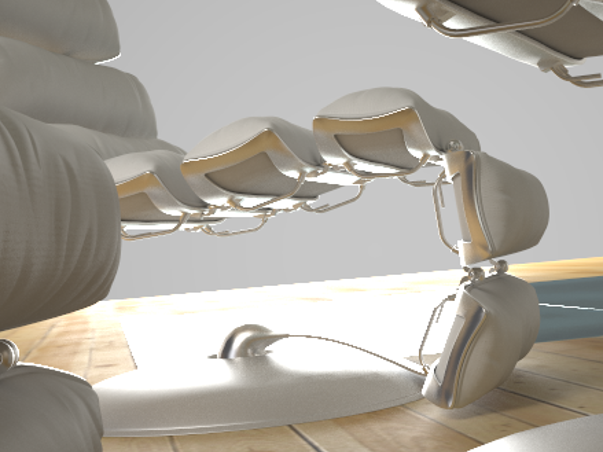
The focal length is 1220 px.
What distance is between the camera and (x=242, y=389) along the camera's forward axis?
151 centimetres

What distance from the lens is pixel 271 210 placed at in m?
1.85

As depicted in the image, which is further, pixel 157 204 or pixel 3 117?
pixel 157 204

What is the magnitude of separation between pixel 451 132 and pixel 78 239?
101 cm

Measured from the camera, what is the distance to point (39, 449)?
678mm

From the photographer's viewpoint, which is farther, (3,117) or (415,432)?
(415,432)

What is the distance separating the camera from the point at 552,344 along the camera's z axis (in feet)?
7.05

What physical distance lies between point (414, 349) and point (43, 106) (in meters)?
0.93

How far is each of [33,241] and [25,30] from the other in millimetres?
1273

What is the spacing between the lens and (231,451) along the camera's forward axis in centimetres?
129

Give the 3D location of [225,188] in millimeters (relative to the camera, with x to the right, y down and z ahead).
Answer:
(-91, -45, 1492)

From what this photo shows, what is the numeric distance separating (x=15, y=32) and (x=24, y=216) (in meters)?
1.28

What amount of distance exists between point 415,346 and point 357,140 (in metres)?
0.99

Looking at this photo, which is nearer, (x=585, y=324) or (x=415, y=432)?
(x=415, y=432)

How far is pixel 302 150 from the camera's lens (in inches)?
58.9

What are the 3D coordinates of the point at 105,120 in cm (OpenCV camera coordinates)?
(-29, -16, 183)

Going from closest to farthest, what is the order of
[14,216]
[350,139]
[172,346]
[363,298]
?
1. [14,216]
2. [350,139]
3. [172,346]
4. [363,298]

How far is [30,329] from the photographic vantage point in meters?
4.41

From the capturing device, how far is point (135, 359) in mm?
2627

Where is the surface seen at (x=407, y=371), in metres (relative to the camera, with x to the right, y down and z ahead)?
(0.14, 0.20, 1.65)

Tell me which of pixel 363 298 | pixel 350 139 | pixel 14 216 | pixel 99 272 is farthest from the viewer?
pixel 363 298

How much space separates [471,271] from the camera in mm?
1472

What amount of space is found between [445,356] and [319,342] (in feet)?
4.15
